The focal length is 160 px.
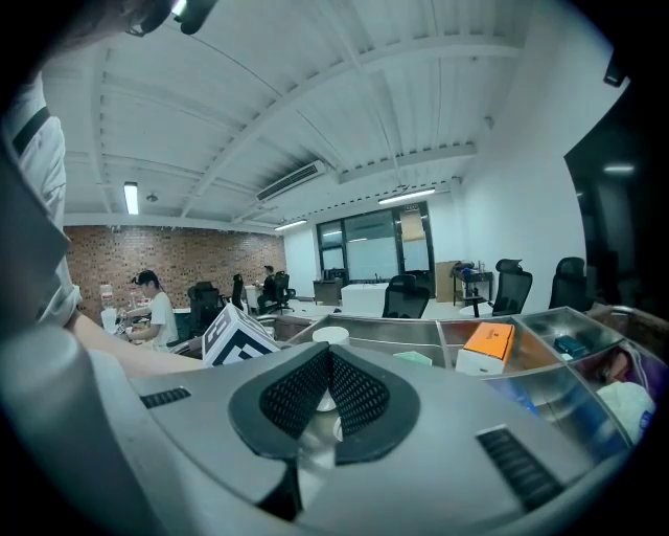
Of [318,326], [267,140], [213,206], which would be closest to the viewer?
[318,326]

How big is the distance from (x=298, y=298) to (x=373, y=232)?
3.108 m

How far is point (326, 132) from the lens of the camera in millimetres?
1681

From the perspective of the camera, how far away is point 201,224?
341.4 centimetres

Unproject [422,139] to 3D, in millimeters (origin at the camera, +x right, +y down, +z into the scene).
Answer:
(1382, -1849, 1736)

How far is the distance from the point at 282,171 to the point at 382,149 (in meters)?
1.702

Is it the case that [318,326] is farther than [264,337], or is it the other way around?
[318,326]

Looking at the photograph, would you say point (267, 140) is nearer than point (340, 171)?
Yes

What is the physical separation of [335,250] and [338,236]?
437 mm

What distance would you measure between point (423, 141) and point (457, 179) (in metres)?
1.831

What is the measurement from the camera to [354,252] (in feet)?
14.691

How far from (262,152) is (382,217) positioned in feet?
10.691

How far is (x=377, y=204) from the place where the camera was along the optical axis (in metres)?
4.010

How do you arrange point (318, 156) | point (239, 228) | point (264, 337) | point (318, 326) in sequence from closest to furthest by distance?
point (264, 337), point (318, 326), point (318, 156), point (239, 228)

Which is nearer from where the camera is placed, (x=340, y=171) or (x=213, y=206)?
(x=340, y=171)

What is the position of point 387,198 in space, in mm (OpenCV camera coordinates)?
(1213, -1395, 2993)

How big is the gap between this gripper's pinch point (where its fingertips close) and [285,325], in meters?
0.553

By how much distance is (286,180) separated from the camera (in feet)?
7.913

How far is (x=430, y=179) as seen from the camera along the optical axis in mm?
2940

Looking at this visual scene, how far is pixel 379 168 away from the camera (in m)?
2.413

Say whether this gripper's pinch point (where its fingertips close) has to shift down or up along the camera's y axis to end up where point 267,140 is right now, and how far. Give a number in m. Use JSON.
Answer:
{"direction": "up", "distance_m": 1.715}

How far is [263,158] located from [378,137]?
5.645 feet

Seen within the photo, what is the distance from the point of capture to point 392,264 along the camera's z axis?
13.560 ft

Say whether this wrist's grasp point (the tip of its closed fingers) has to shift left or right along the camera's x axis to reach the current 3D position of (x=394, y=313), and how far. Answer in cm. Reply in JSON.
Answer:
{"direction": "right", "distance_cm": 69.0}

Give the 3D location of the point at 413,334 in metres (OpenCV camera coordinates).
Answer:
(0.234, 0.189, 0.384)

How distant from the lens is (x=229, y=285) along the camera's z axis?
390.8 centimetres

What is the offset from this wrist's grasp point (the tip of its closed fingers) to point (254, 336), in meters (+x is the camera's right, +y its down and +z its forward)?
(-0.073, 0.023, 0.046)
